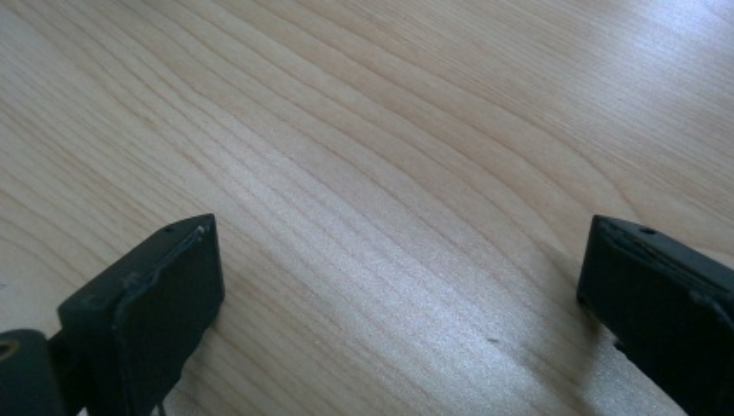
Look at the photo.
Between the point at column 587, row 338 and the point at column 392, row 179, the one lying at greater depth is the point at column 392, row 179.
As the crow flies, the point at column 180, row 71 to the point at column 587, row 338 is 0.15 m.
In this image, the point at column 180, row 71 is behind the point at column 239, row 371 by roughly 0.04 m.
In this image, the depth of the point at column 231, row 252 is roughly 0.10 m.
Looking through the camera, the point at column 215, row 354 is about 0.09 m away.
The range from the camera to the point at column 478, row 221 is 0.11 m.
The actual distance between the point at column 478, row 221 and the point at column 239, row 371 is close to 0.07 m.
